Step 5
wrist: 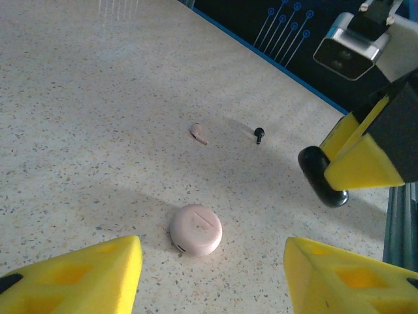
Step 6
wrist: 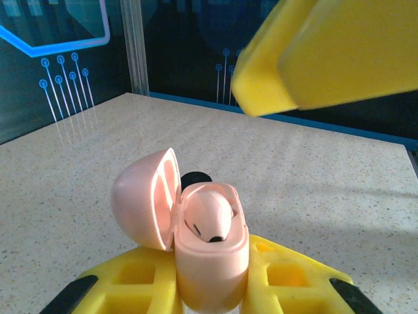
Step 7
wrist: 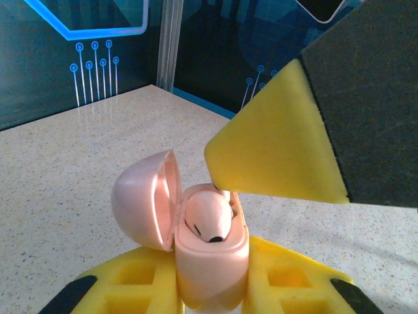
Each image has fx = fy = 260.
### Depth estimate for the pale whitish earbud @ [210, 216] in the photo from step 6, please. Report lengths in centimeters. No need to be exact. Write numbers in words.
seven centimetres

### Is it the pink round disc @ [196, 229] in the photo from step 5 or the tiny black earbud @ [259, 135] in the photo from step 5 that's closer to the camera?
the pink round disc

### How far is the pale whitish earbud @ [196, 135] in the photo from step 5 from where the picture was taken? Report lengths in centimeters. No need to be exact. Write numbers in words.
thirty-four centimetres

